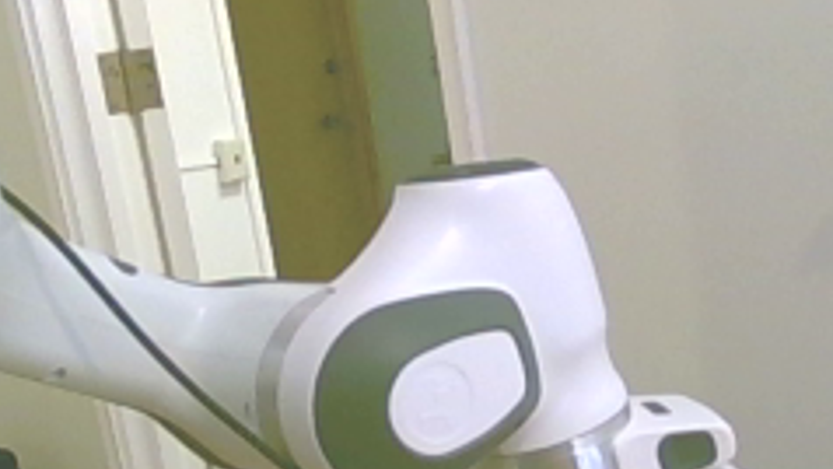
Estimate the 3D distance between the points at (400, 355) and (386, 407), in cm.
2.2
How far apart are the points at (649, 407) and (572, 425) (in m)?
0.076
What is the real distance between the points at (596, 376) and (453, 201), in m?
0.108
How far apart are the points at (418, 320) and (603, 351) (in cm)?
11.5
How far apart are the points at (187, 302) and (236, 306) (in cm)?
2.2
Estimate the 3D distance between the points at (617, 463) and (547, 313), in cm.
8.3
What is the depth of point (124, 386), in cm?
62.2
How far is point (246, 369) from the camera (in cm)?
60.6
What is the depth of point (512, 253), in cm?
61.4
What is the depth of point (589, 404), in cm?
64.6
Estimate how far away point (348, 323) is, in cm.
56.8
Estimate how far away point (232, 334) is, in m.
0.627
